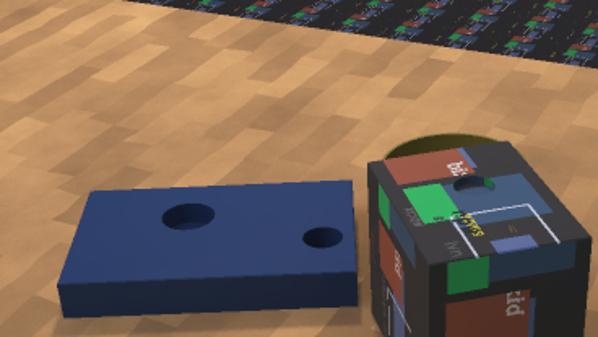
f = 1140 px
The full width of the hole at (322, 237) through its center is 2 centimetres.
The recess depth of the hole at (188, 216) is 1 centimetre.
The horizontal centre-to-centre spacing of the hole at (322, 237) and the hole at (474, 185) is 8 centimetres.
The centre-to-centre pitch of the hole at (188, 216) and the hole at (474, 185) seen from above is 14 centimetres.
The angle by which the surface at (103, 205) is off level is 0 degrees.
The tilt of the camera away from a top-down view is 62 degrees.
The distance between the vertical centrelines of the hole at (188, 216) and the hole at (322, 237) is 6 centimetres.
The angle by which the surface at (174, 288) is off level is 89 degrees.
